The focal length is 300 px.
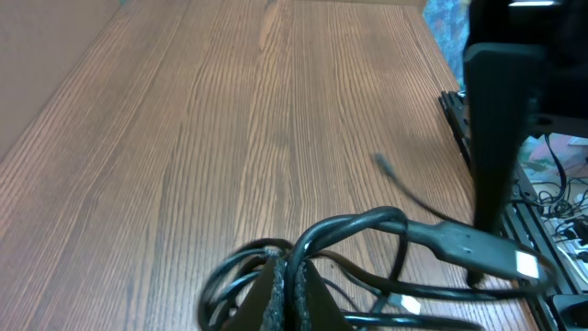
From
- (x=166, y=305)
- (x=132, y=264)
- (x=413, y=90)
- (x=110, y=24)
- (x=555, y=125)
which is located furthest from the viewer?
(x=110, y=24)

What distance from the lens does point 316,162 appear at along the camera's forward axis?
1.587 ft

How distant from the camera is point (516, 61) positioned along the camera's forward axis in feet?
0.278

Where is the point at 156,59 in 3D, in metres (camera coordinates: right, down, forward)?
(-0.297, -0.228, 0.637)

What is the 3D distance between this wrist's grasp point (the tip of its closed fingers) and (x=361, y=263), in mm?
317

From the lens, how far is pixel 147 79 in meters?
0.594

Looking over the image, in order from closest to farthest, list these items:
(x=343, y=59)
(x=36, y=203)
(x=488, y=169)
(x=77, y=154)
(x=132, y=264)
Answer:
(x=488, y=169) < (x=132, y=264) < (x=36, y=203) < (x=77, y=154) < (x=343, y=59)

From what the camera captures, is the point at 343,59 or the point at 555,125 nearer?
the point at 555,125

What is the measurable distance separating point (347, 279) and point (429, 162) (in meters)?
0.247

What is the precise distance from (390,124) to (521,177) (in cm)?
21.5

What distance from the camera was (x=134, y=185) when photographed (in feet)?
1.454

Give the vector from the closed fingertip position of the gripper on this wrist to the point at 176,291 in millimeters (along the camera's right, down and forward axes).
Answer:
(-141, 116, 261)

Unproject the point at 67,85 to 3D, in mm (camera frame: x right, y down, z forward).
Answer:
(-442, -157, 575)

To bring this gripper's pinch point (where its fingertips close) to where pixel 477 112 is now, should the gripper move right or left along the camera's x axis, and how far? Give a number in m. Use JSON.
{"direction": "right", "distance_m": 0.057}

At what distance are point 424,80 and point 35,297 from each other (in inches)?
28.43

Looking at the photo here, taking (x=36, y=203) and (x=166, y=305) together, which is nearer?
(x=166, y=305)

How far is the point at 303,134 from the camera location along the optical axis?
520 mm

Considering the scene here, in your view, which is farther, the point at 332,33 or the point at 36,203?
the point at 332,33

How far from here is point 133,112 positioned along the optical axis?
53.7 cm

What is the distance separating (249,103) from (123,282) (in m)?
0.351

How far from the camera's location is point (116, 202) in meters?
0.425

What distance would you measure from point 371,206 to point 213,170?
0.246 meters

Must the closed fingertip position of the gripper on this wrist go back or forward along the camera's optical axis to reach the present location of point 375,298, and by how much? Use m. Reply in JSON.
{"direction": "forward", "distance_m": 0.265}

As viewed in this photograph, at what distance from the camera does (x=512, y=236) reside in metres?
0.395

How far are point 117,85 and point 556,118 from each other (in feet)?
2.165

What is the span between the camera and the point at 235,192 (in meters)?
0.443

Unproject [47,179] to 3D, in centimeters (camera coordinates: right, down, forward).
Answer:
(-37.1, 2.1, 44.3)
